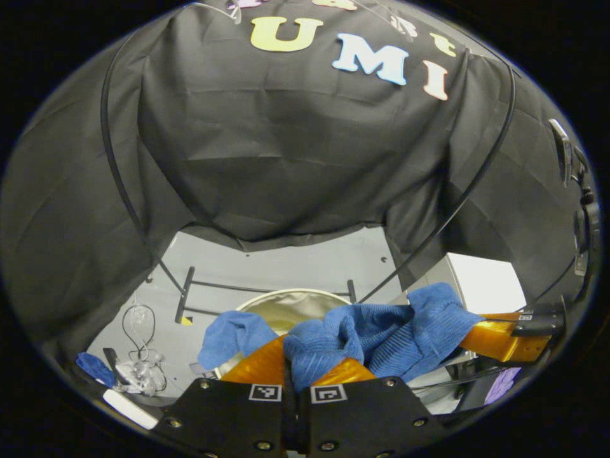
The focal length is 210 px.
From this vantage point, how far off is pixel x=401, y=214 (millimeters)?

1164 millimeters.

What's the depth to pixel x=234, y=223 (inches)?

41.2 inches.

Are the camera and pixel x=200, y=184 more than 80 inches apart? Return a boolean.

False

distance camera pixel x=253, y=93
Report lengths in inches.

24.6 inches.

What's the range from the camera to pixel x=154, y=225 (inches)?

35.0 inches.

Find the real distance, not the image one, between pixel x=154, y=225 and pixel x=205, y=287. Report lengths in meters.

0.487 meters.

